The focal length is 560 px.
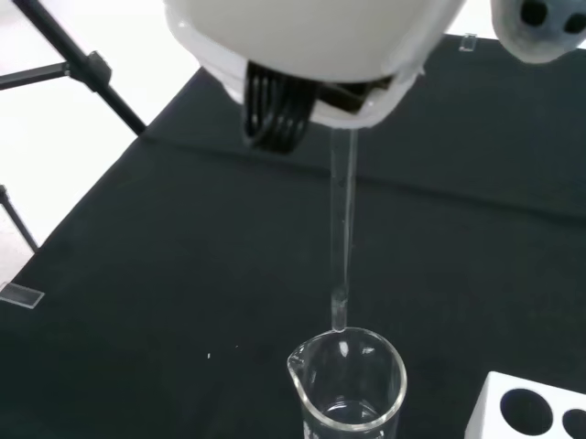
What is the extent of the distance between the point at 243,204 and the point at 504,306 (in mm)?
278

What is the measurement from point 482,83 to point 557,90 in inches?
3.54

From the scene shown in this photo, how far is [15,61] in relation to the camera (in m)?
2.308

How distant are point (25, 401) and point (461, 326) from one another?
36.4 centimetres

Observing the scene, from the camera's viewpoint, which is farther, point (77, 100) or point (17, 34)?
point (17, 34)

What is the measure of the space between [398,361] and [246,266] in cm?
22.5

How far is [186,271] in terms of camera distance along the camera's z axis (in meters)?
0.540

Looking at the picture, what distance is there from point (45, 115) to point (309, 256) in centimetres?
169.4

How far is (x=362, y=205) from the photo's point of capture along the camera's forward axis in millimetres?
587

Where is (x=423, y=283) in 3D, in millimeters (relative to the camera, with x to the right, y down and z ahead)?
(117, 58, 512)

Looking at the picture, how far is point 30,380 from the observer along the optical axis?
1.537ft

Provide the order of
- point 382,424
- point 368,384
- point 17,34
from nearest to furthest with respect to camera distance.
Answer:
point 382,424 < point 368,384 < point 17,34

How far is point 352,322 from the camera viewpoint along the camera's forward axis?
0.488 metres

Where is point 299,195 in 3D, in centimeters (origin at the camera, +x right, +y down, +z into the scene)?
(0.5, -2.7, 60.4)

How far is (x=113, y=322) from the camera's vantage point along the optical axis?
50.4 centimetres

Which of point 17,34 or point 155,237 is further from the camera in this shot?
point 17,34

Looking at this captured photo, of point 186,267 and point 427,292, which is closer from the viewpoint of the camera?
point 427,292

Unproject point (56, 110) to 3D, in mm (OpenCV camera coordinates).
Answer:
(-830, -383, 1959)

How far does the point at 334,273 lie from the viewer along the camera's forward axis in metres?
0.519

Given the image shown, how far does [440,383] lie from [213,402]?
0.180 metres

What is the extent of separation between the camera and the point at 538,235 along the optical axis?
54.3 centimetres

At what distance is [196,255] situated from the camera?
0.553m

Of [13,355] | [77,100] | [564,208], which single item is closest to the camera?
[13,355]
